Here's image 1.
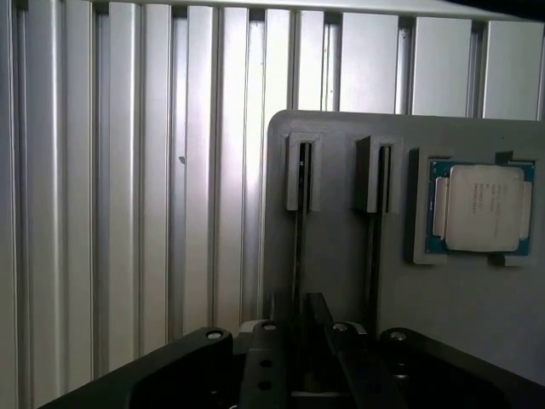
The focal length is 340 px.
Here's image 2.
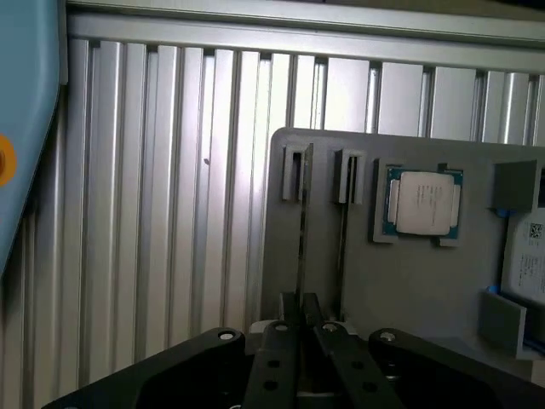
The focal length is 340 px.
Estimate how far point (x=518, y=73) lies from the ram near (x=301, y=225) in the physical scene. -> 198 mm
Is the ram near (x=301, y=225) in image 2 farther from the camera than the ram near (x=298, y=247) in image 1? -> Yes
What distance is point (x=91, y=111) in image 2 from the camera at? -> 237 mm
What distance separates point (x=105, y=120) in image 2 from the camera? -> 236 mm
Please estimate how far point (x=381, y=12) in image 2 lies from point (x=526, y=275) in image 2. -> 205 mm
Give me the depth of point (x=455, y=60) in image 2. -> 243 mm
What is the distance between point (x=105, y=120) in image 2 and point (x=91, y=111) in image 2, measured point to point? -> 13 mm
